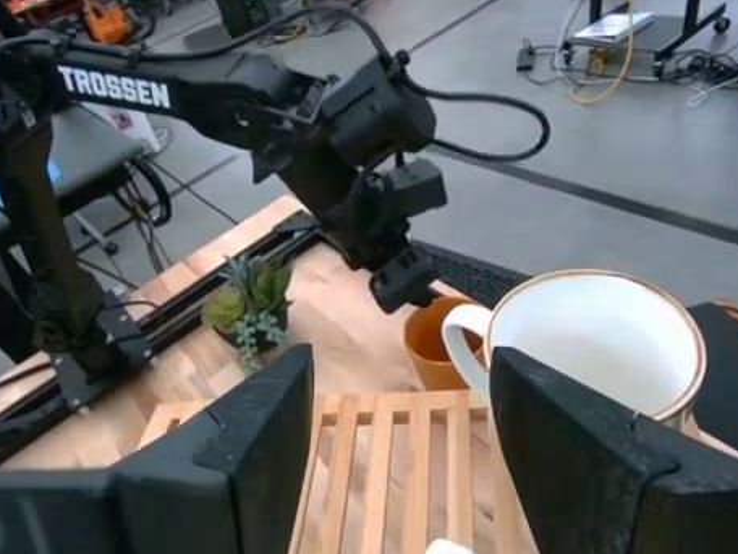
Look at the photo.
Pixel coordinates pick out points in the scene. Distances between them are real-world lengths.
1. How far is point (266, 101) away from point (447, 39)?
355 centimetres
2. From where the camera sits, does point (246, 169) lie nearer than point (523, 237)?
nope
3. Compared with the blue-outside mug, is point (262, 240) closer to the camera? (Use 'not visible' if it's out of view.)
not visible
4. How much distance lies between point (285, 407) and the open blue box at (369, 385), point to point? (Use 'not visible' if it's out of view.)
not visible
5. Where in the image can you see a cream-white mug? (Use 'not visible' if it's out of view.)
(591, 349)
